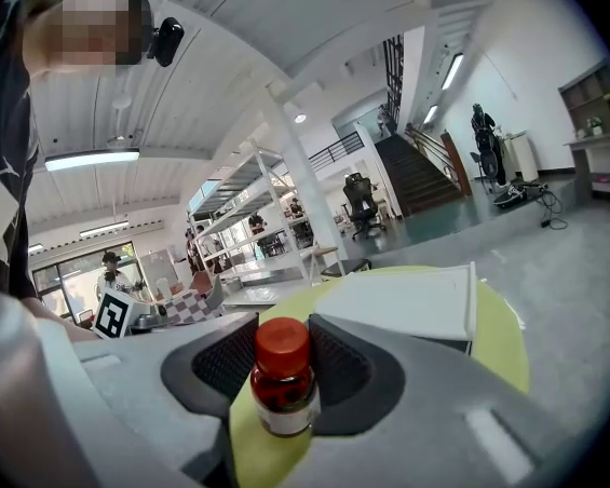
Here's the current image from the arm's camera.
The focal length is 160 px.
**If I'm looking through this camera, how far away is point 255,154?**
~1.52 m

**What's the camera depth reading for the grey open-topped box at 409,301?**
~0.20 m

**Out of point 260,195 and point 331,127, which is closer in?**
Point 260,195

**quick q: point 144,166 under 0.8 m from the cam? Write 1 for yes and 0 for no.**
0

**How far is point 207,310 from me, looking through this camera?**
~1.21 m

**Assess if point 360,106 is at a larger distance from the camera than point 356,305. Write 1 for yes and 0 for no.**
1

